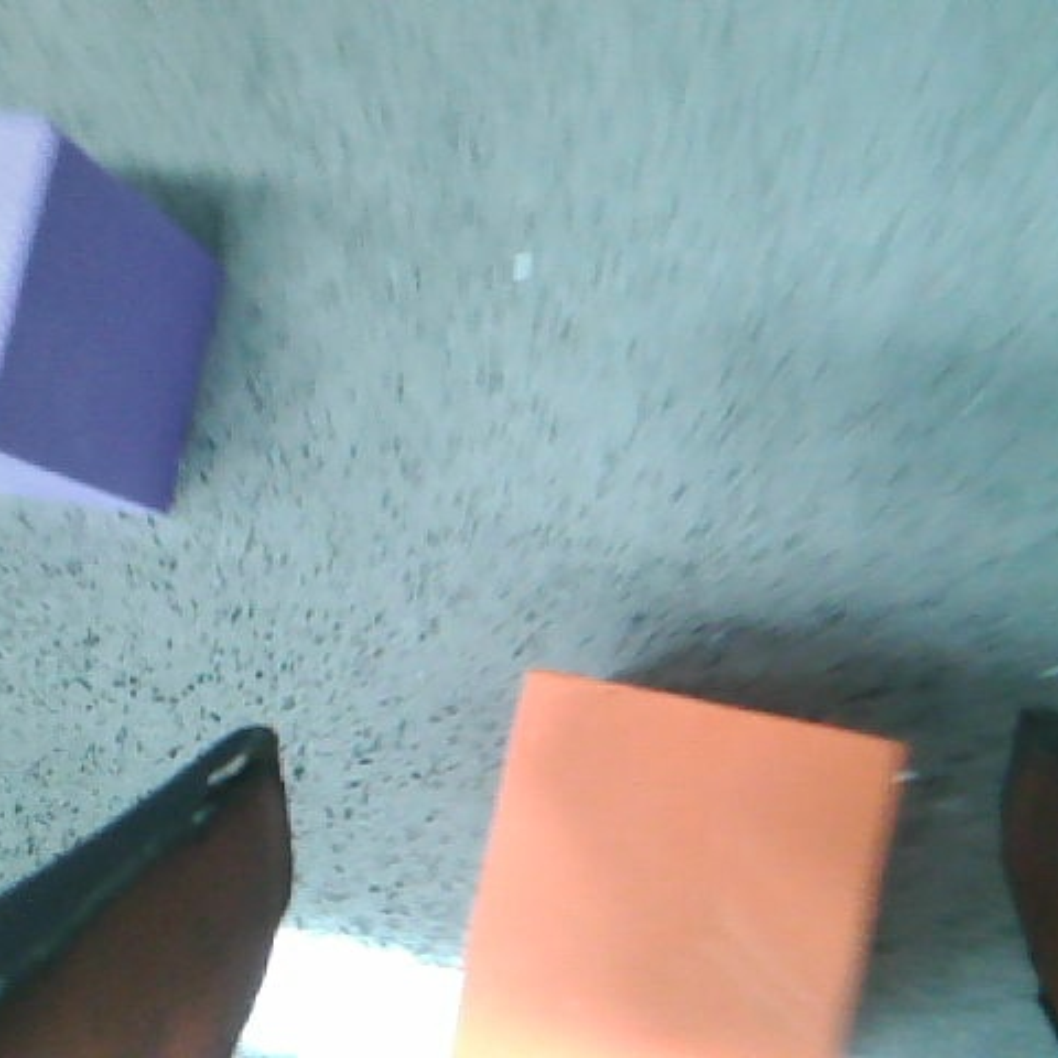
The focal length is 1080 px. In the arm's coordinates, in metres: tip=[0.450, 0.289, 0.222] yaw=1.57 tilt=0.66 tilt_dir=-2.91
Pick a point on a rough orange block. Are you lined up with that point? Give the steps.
Rough orange block: at (677, 902)
Where the gripper would land if it went straight down: (724, 803)
Error right in the image ≈ -0.007 m
Error up in the image ≈ -0.013 m
Image right, in the arm's axes = (cos(yaw), sin(yaw)) = (cos(1.57), sin(1.57)) = (0.001, 1.000)
Image up, in the arm's axes = (-sin(yaw), cos(yaw)) = (-1.000, 0.001)
Move = error right · image right + error up · image up = -0.007 · (0.001, 1.000) + (-0.013) · (-1.000, 0.001) = (0.013, -0.007) m
New position = tip + move = (0.450, 0.289) + (0.013, -0.007) = (0.463, 0.282) m
Length of the move = √(0.013² + (-0.007)²) = 0.015 m
Lined up (within 0.02 m)? 0.015 < 0.02, so yes
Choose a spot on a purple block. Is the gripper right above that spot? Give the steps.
Purple block: at (80, 296)
Where the gripper would land if it went straight down: (724, 803)
Error right in the image ≈ -0.119 m
Error up in the image ≈ 0.096 m
Image right, in the arm's axes = (cos(yaw), sin(yaw)) = (cos(1.57), sin(1.57)) = (0.001, 1.000)
Image up, in the arm's axes = (-sin(yaw), cos(yaw)) = (-1.000, 0.001)
Move = error right · image right + error up · image up = -0.119 · (0.001, 1.000) + 0.096 · (-1.000, 0.001) = (-0.096, -0.119) m
New position = tip + move = (0.450, 0.289) + (-0.096, -0.119) = (0.354, 0.170) m
Length of the move = √((-0.096)² + (-0.119)²) = 0.153 m
Lined up (within 0.02 m)? 0.153 ≥ 0.02, so no
